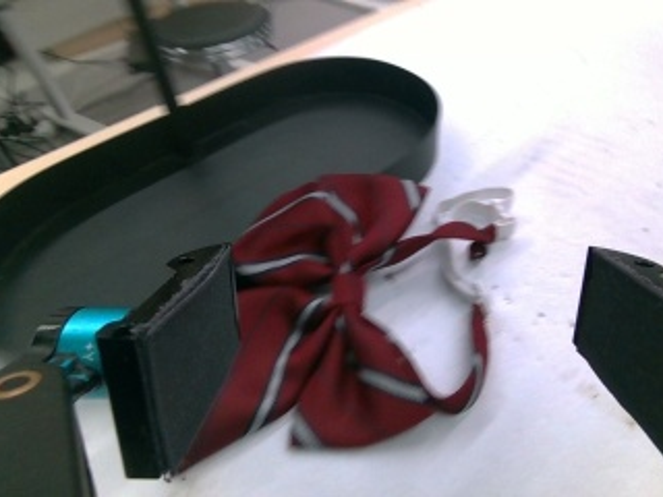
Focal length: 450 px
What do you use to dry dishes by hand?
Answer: A dish towel
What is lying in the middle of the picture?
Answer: A striped bow tie
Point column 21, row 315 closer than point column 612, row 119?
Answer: yes
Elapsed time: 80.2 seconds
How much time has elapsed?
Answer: 80.2 seconds
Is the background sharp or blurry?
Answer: Blurry
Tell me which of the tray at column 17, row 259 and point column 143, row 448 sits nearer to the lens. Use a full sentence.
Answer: Between the tray at column 17, row 259 and point column 143, row 448, the lens is nearest to point column 143, row 448.
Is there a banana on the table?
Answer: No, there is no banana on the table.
